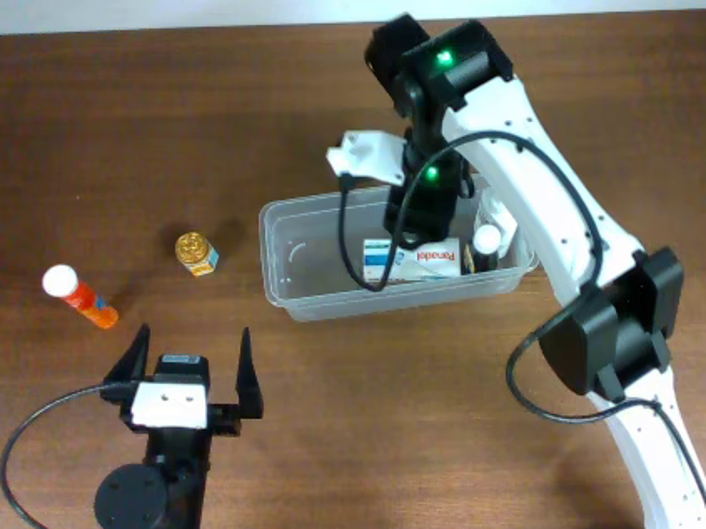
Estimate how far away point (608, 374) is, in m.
0.594
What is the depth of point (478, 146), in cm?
58.4
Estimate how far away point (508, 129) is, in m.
0.574
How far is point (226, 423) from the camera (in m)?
0.704
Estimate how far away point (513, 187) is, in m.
0.575
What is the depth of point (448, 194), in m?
0.745
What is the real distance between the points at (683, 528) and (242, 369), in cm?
42.0
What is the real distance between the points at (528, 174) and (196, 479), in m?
0.399
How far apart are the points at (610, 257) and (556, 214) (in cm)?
4.9
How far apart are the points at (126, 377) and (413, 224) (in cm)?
30.4
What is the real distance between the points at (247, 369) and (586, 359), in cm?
32.9
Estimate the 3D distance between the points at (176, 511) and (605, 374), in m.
0.359
